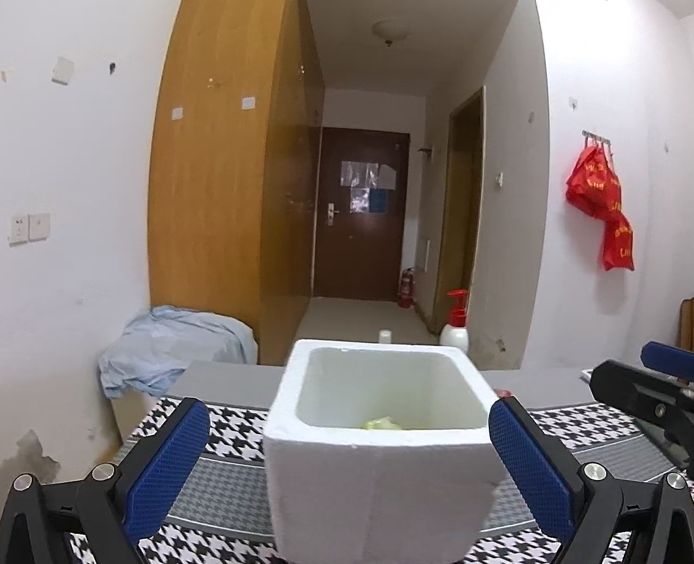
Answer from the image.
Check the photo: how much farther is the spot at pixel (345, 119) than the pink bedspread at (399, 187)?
I don't see any pink bedspread in this image.
Give the pixel coordinates of a white foam box.
(373, 473)
